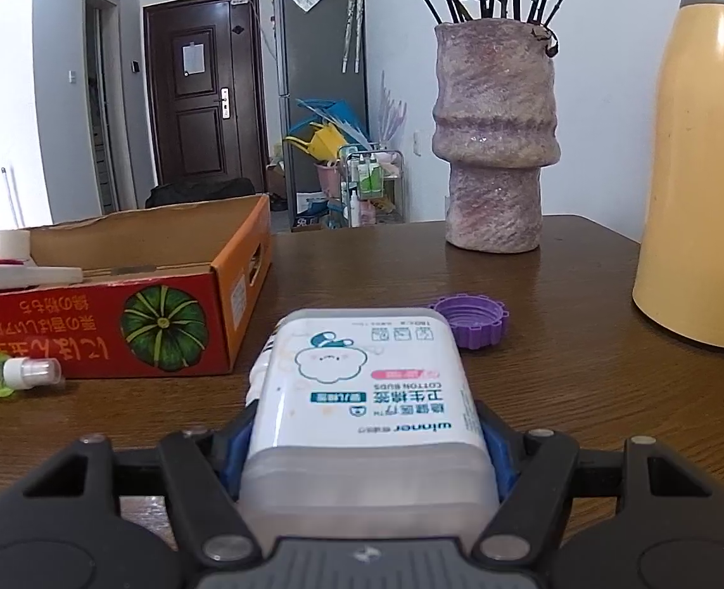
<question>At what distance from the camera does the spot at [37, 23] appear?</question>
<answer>It's about 193.4 cm away.</answer>
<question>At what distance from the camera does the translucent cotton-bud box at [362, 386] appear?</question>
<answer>It's about 11.4 cm away.</answer>
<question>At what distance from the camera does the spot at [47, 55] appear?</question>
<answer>It's about 212.8 cm away.</answer>
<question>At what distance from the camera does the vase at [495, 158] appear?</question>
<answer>It's about 42.6 cm away.</answer>
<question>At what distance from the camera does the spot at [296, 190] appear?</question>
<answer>It's about 301.7 cm away.</answer>
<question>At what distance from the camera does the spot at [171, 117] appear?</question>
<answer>It's about 421.8 cm away.</answer>
